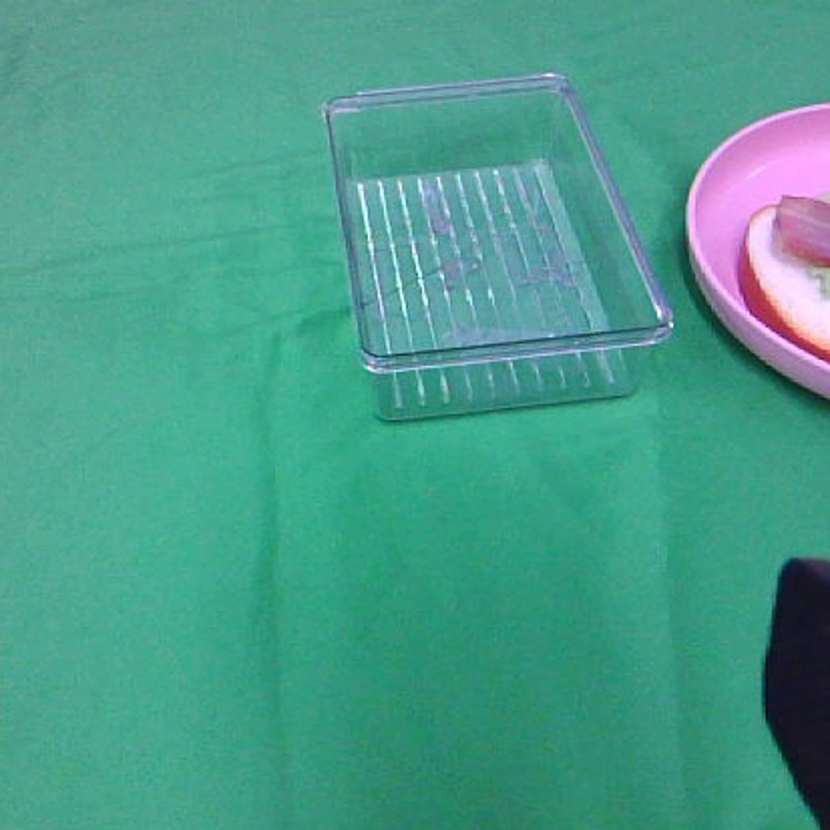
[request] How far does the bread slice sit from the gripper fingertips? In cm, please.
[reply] 39.3 cm
